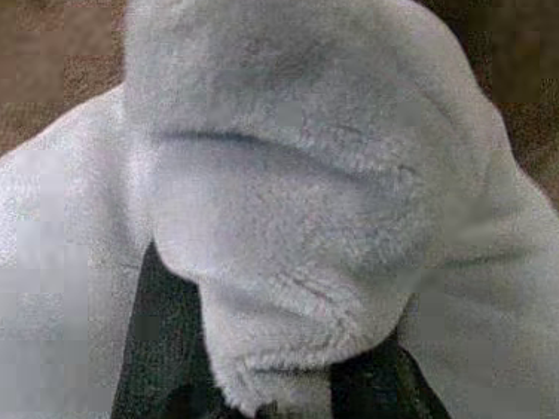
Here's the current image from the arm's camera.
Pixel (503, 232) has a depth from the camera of 11 centimeters.
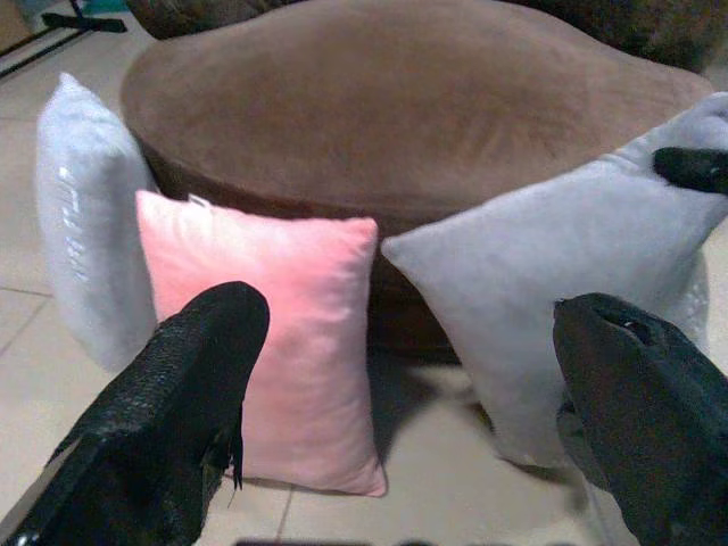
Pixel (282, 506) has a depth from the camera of 63 centimeters.
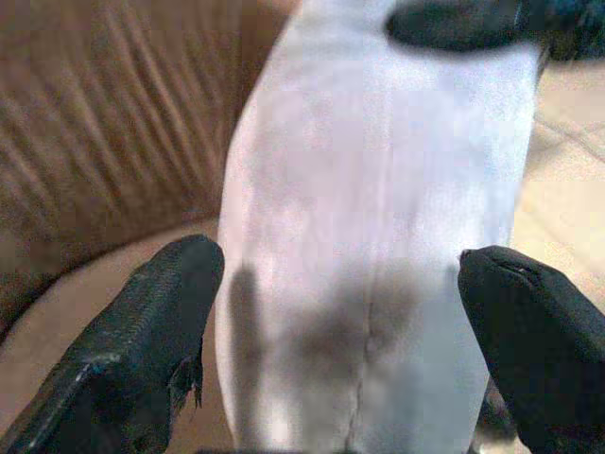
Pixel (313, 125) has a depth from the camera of 15 centimeters.
